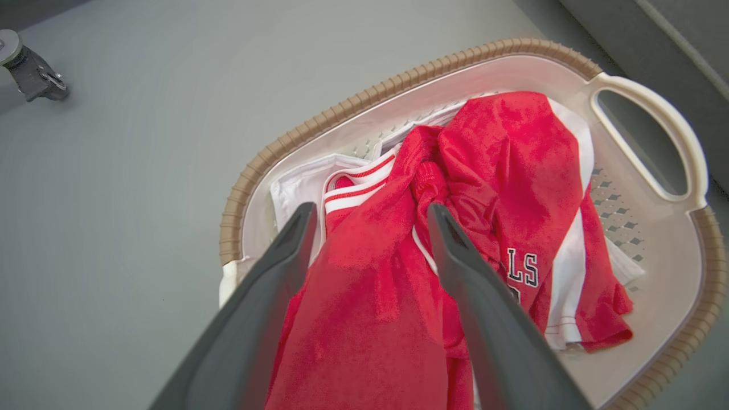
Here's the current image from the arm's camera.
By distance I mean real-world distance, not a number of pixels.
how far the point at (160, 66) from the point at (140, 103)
Straight line: 2.3 inches.
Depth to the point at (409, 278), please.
Its depth is about 7.6 inches.
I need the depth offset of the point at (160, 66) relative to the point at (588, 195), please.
Estimated 5.3 inches.
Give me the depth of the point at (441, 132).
That's 8.8 inches.
